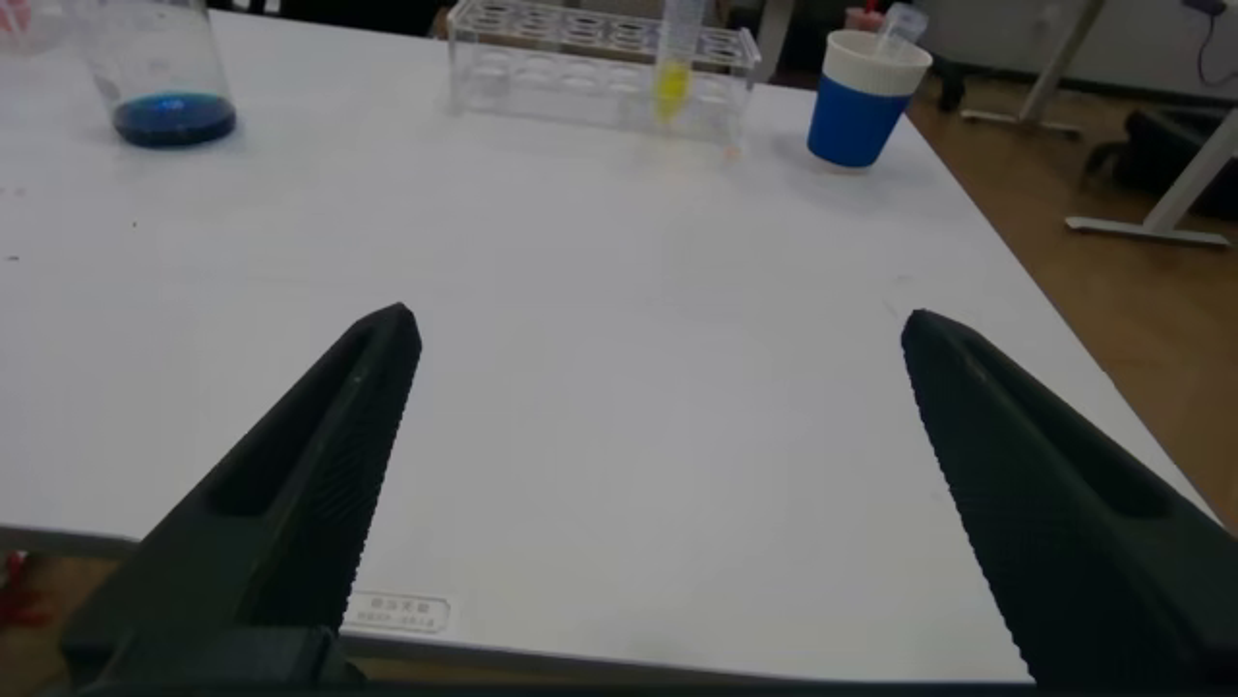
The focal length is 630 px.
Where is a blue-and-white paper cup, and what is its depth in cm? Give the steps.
Pixel: (871, 80)
Endpoints: (856, 166), (879, 54)
Apparent size = sqrt((879 - 856)^2 + (166 - 54)^2) = 114 px
Actual size ≈ 8.7 cm
Distance = focal length * actual size / apparent size = 630 * 8.7 / 114 = 48.1 cm
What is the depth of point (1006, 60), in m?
3.196
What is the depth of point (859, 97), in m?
0.464
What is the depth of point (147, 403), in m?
0.271
